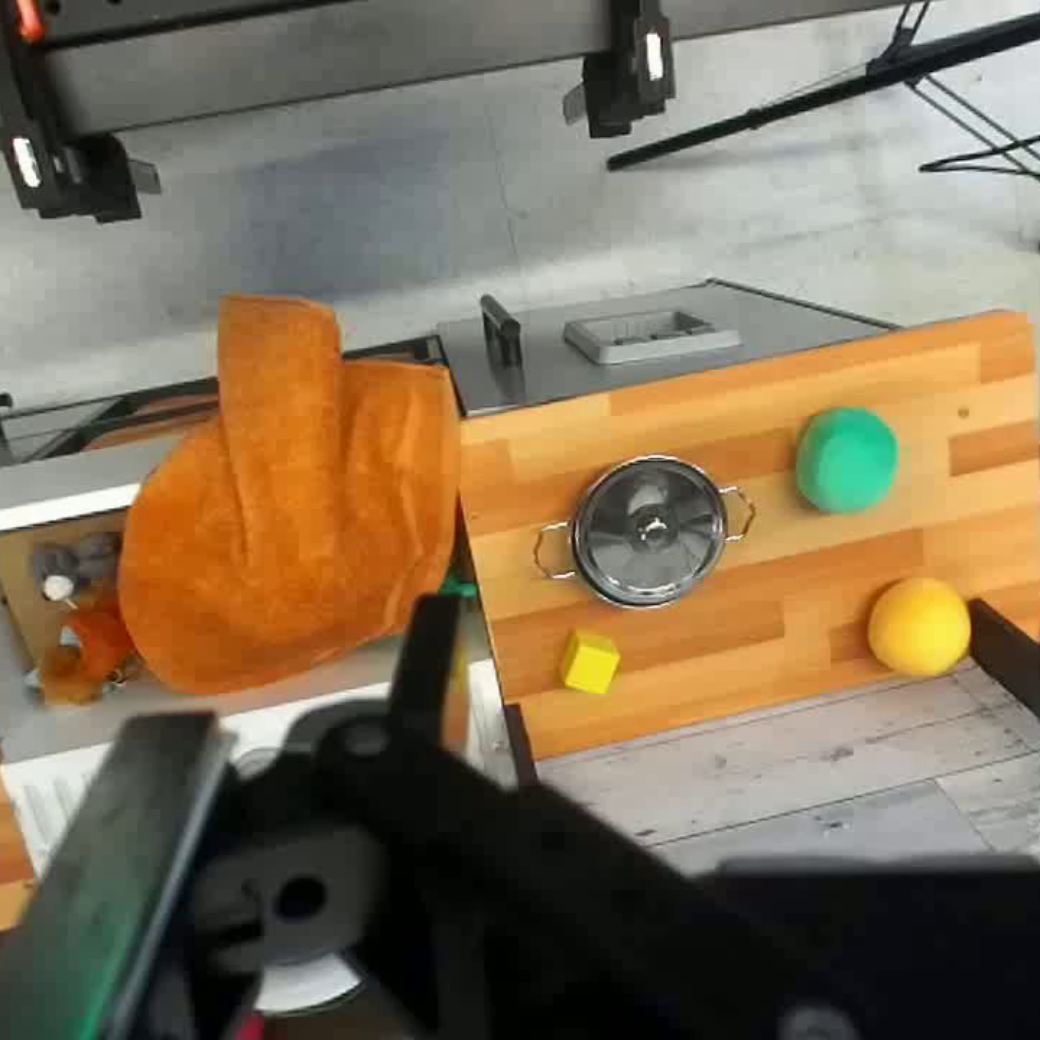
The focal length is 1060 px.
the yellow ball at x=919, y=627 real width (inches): 3
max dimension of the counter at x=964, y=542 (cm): 39
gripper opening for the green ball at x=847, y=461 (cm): 7
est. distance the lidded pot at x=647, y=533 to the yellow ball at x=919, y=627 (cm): 20
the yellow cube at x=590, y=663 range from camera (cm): 70
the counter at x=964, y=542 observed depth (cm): 74
